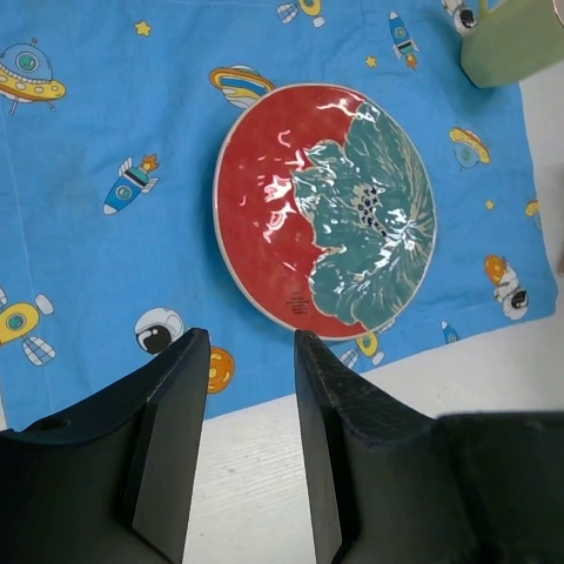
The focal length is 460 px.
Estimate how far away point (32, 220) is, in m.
0.311
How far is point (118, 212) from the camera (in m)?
0.334
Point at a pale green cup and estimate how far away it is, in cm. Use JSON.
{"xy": [517, 38], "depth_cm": 41.5}
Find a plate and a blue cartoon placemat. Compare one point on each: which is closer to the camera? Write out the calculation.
Plate: pixel (324, 208), depth ≈ 39.4 cm
Blue cartoon placemat: pixel (92, 108), depth ≈ 33.0 cm
Depths: 33.0 < 39.4
Closer to the camera: blue cartoon placemat
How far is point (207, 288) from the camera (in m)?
0.359
